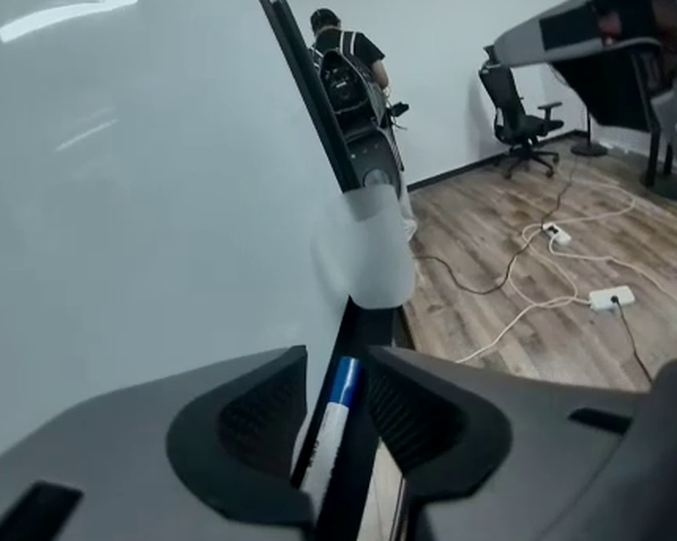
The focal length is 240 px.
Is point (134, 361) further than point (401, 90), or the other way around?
point (401, 90)

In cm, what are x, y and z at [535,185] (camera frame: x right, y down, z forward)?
(173.6, -68.1, 163.8)

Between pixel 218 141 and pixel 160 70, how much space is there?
52mm

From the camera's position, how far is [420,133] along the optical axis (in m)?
2.135

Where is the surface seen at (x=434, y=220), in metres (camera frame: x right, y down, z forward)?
(0.797, -0.402, 1.852)

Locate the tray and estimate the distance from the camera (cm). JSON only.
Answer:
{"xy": [363, 327], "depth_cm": 23.8}

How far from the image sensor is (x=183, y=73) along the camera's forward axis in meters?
0.091

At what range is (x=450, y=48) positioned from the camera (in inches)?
62.44

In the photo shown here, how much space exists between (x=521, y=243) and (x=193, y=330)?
1704 millimetres

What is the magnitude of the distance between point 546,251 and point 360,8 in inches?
100.00

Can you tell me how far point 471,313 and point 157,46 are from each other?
4.378 ft

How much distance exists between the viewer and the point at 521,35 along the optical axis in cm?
8.0

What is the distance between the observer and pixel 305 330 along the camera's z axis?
18.4 centimetres

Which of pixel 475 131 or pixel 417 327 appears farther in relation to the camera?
pixel 475 131

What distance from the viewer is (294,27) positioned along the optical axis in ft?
0.571

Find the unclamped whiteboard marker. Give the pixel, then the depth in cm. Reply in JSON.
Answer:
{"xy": [329, 434], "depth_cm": 15.8}

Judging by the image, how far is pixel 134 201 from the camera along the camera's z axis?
0.257 ft

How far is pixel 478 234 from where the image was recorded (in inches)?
59.46
